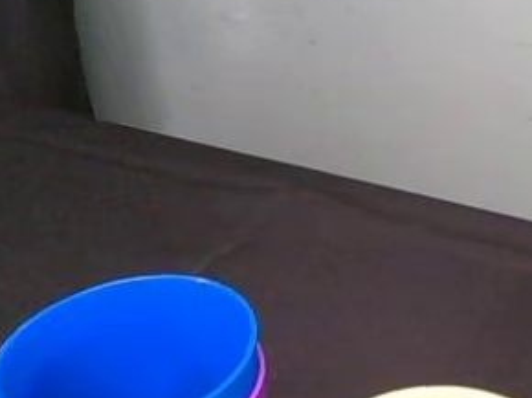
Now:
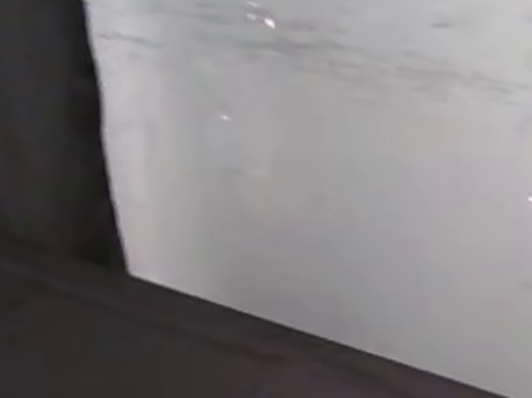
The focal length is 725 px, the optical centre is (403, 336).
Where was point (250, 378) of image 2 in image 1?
[227, 211]
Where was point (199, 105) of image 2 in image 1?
out of view
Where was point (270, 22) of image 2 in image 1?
out of view
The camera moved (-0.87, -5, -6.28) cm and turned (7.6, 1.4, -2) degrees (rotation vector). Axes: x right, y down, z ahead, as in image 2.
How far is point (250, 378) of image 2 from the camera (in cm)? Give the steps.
Match in image 1: (227, 211)
Lens distortion: small
With the camera's turn undone = (227, 211) rotated by (-7.6, -1.4, 2) degrees = (214, 302)
Parallax in y = 302 − 378 = -76 px
Pixels from centre = 302 − 336 = -34 px
Depth = (focal length × move down − pixels from centre × move ahead) ÷ parallax = (725 × (-5) − (-34) × (-6.28)) ÷ (-76) = (-3625 − 213.52) ÷ (-76) = -3838.52 ÷ (-76) = 50.5 cm
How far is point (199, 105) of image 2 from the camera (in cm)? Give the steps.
Match in image 1: out of view, so can't triangulate
Depth by eye ≈ 87.2 cm
